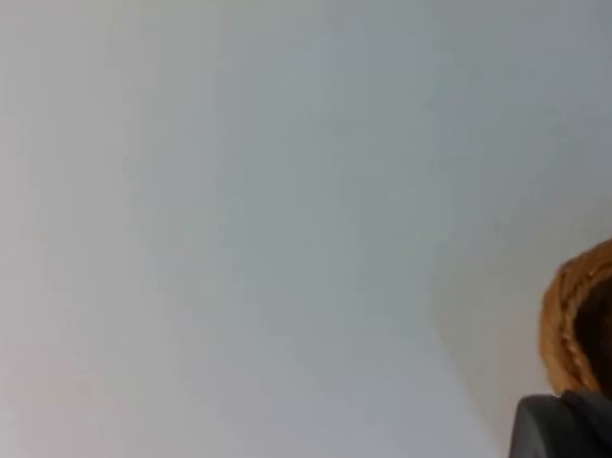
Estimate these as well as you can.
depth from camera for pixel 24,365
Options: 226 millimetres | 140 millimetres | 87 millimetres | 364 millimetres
364 millimetres
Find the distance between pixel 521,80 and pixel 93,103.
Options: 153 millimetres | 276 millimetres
276 millimetres
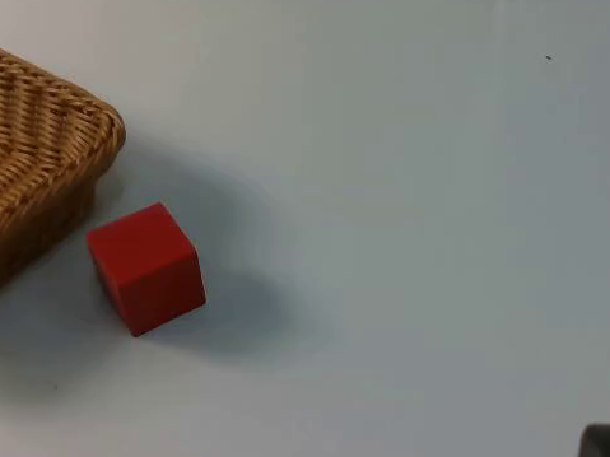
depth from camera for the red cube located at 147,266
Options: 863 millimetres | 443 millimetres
443 millimetres
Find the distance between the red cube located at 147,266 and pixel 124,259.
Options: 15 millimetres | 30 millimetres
15 millimetres
